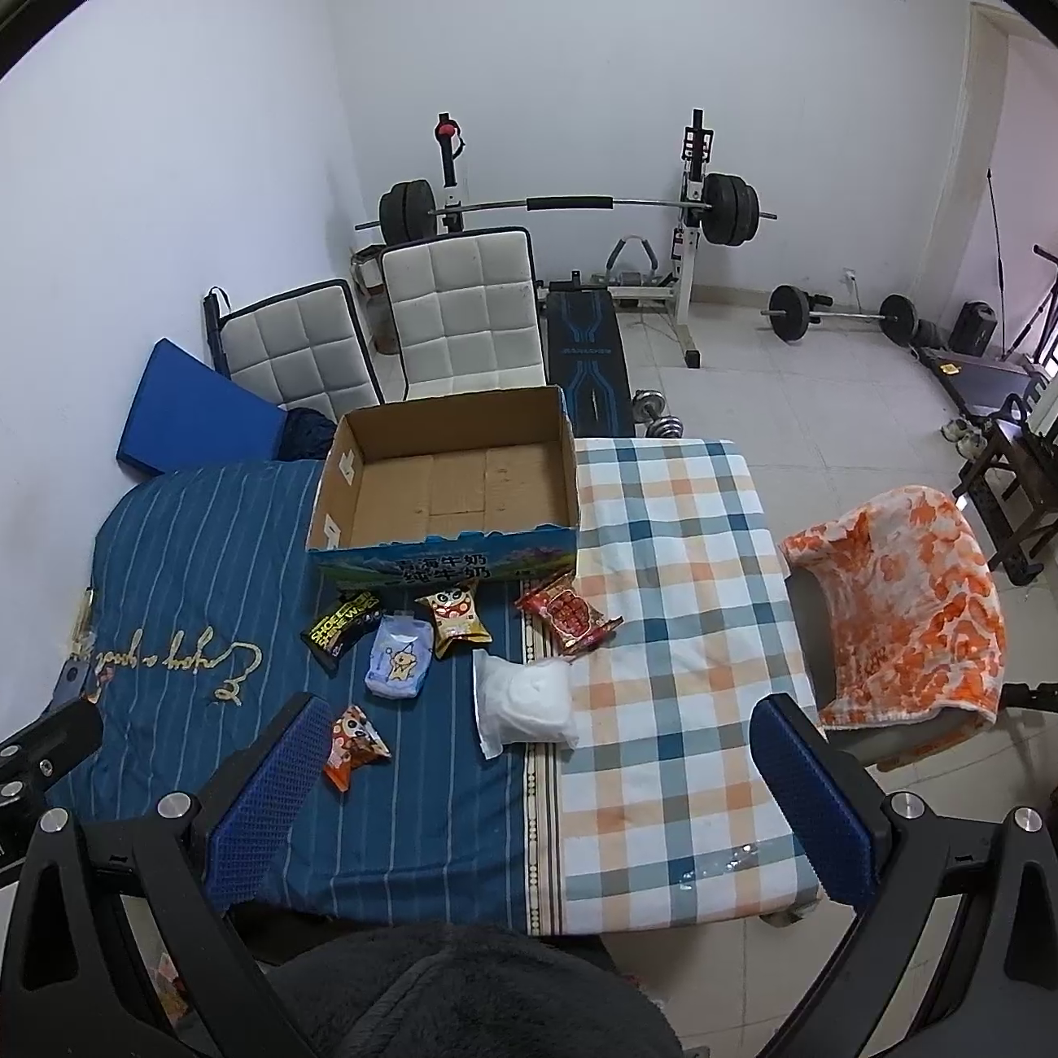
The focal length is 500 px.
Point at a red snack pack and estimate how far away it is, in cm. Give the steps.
Location: (578, 626)
Opposite edges: (544, 585), (598, 642)
Size in the image = √((598 − 544)² + (642 − 585)²) = 79 px
Actual size ≈ 10.0 cm
Depth = focal length × actual size / size in the image = 500 × 10.0 / 79 = 63.3 cm
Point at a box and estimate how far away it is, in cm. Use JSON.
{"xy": [438, 490], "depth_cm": 75.4}
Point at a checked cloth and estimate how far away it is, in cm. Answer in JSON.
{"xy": [668, 828], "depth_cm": 49.4}
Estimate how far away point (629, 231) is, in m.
1.981
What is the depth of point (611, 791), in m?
0.521
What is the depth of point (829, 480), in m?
1.662
